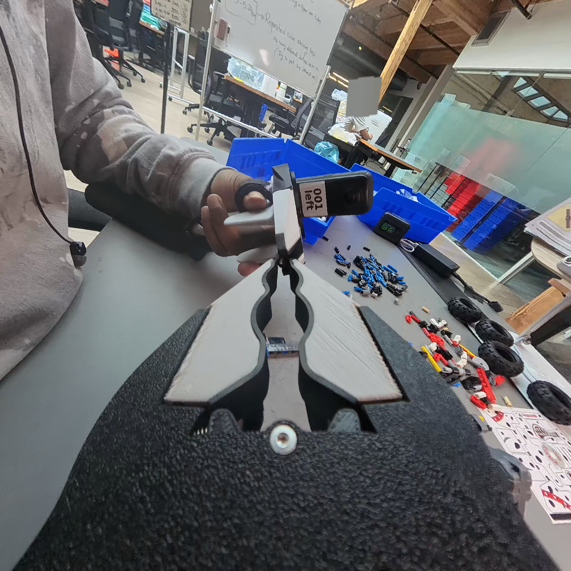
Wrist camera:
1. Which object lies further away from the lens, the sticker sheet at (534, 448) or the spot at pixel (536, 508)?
the sticker sheet at (534, 448)
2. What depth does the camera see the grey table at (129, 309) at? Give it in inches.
approx. 8.4 inches
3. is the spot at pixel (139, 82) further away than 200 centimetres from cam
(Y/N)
Y
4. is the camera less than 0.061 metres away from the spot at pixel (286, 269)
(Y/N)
N
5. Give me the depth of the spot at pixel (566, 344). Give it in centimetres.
approx. 258.2 centimetres
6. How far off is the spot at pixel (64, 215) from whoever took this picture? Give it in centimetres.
approx. 21.2 centimetres
